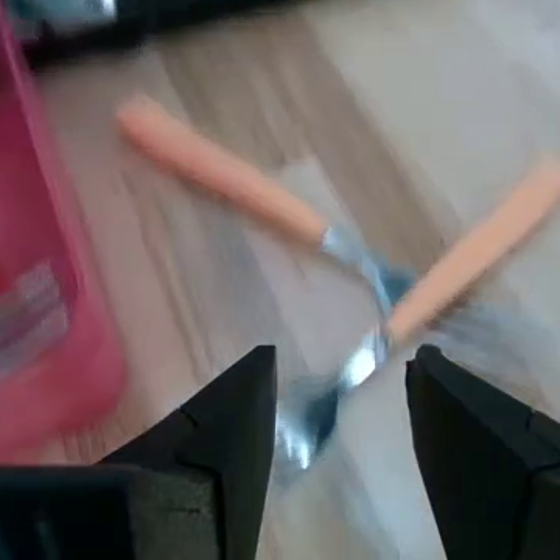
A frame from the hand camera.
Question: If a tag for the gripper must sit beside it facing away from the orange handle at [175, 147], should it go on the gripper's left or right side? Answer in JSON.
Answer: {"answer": "right"}

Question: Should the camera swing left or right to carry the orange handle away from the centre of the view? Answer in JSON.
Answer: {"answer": "right"}

